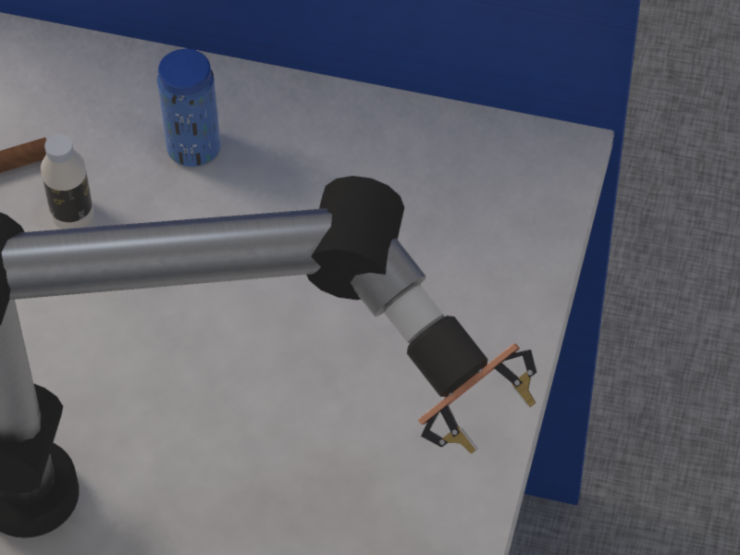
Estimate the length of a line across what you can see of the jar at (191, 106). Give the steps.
Real span ≈ 6.1 cm
Endpoints: (161, 110), (215, 104)
Apparent span = √((215 − 161)² + (110 − 104)²) = 54 px
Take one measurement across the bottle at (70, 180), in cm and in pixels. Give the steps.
Real span ≈ 4.8 cm
Endpoints: (44, 185), (87, 177)
Apparent span = √((87 − 44)² + (185 − 177)²) = 44 px
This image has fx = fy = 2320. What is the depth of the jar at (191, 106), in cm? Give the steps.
Distance = focal length × real span / apparent span = 2320 × 6.1 / 54 = 262.1 cm
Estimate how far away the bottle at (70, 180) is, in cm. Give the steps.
Distance = focal length × real span / apparent span = 2320 × 4.8 / 44 = 253.1 cm
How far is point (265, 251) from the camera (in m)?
2.12
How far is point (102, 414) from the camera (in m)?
2.48
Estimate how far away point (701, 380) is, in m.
3.53
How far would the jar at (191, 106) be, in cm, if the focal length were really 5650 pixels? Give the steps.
Distance = focal length × real span / apparent span = 5650 × 6.1 / 54 = 638.2 cm
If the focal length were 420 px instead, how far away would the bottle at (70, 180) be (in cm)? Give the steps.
Distance = focal length × real span / apparent span = 420 × 4.8 / 44 = 45.8 cm
